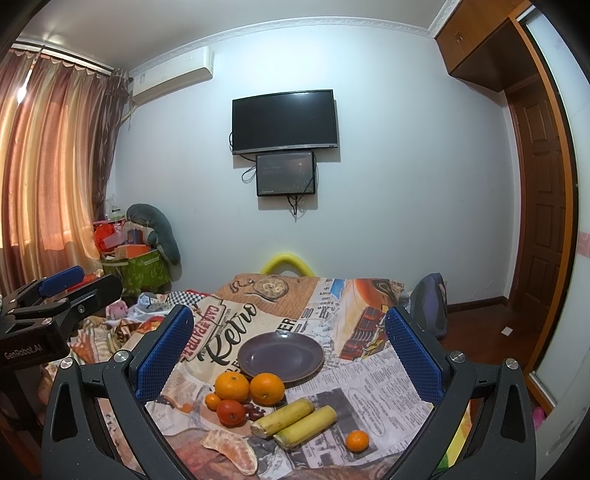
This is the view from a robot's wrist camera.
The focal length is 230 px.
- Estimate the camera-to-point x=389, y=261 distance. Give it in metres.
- 1.52 meters
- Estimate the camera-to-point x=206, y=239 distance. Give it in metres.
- 1.68 meters
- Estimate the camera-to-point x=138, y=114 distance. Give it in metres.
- 1.57 meters
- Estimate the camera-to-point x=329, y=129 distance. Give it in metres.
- 1.35 meters
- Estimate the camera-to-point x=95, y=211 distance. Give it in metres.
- 1.50 meters
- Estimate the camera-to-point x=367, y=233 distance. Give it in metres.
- 1.51 meters
